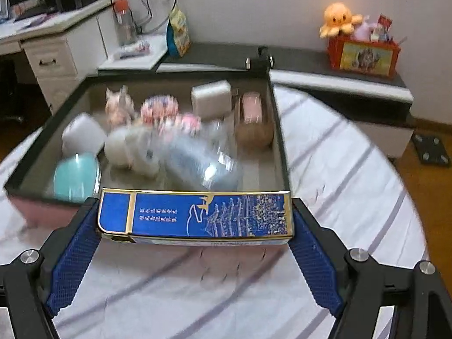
> If a sheet were pulled sideways across the picture so it covered the white plush toy at (127, 151) before the pink-brown jar at (254, 121), which side would it come from, left or right?
Left
> If the goal is to get the white plush toy at (127, 151) farther from the photo's vertical midline, should I tap its right or left side?
Right
> Would the part of the red bin at (363, 55) be in the half of this photo touching the neighbouring image if the neighbour went on the left?
No
